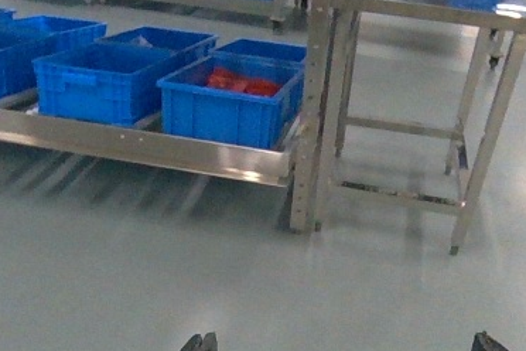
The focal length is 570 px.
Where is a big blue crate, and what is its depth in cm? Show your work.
Location: (200, 112)
Endpoints: (162, 89), (292, 107)
Size in pixels = √((292 − 162)² + (107 − 89)²) = 131 px
Real size ≈ 37.8 cm
Depth = focal length × real size ÷ size in pixels = 570 × 37.8 ÷ 131 = 164.5 cm
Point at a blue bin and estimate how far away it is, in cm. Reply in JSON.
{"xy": [71, 34], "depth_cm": 214.7}
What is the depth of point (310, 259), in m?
1.808
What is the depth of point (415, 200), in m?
1.809
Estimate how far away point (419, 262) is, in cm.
184.2
